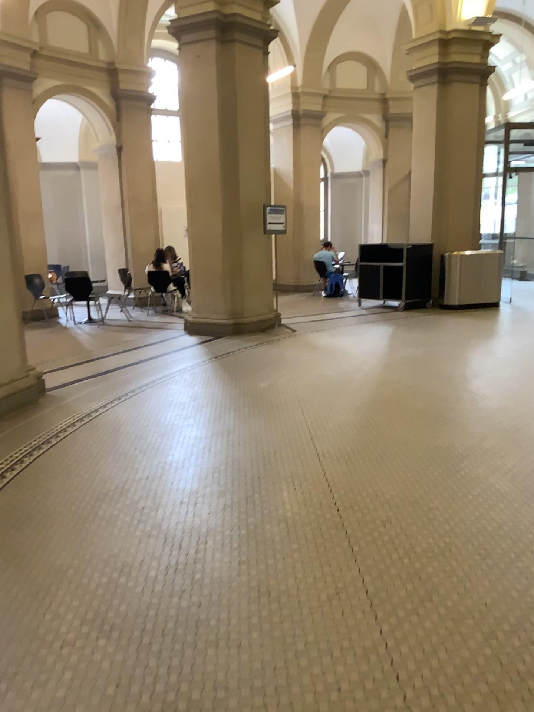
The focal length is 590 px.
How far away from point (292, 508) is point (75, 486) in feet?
4.25

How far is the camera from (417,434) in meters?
4.22

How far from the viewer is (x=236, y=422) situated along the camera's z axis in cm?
456

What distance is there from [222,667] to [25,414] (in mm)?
3445

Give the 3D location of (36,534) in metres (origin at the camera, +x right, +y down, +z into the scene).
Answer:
(-1.14, 0.88, 2.92)

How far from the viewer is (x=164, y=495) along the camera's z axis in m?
3.32

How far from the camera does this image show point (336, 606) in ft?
7.58

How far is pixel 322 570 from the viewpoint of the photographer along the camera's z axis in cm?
255

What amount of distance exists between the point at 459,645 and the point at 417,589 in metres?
0.34

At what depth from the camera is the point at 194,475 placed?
3.59m

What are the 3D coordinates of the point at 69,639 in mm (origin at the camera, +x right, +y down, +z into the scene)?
(-717, 1032, 2146)

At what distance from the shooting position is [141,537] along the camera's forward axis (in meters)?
2.87

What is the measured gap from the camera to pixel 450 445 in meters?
4.00

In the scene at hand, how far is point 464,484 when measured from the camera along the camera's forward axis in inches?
133

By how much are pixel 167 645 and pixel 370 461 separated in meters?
1.93

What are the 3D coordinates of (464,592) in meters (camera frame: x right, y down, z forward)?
(0.79, 0.96, 2.38)

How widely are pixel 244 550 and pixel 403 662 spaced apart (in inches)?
36.2
